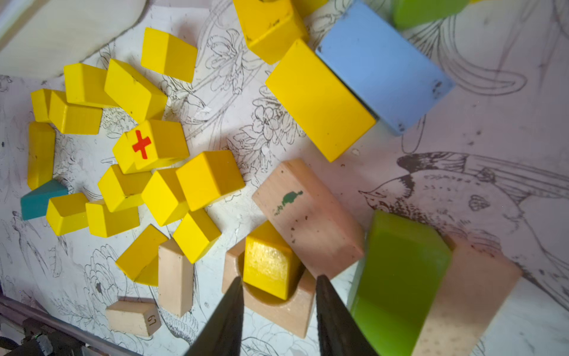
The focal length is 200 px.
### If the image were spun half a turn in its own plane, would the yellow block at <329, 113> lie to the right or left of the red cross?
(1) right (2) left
2

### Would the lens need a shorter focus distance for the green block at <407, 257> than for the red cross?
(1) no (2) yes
2

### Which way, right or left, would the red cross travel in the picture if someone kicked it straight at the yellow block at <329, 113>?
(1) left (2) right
2

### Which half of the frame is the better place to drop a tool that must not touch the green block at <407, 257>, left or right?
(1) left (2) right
1

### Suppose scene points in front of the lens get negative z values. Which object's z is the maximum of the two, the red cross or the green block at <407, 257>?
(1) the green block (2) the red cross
1

